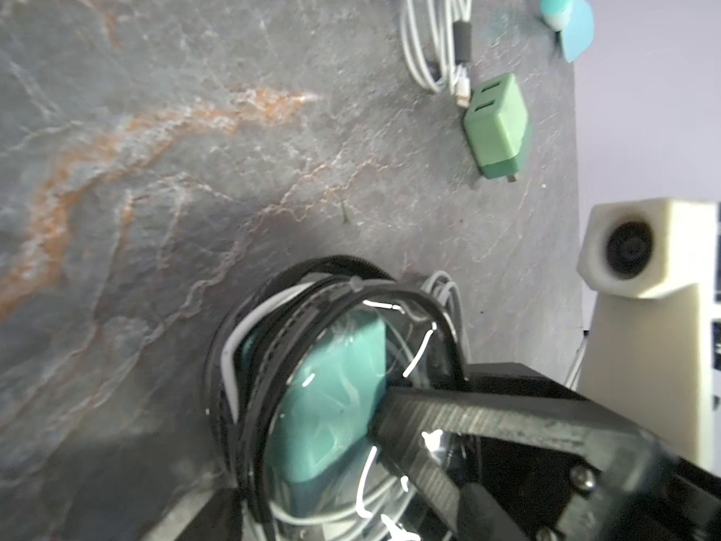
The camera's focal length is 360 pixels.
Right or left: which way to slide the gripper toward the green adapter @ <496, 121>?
right

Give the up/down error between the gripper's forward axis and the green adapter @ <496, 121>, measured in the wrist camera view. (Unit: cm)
Offset is 8 cm up.

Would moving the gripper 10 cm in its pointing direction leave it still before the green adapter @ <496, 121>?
Yes.

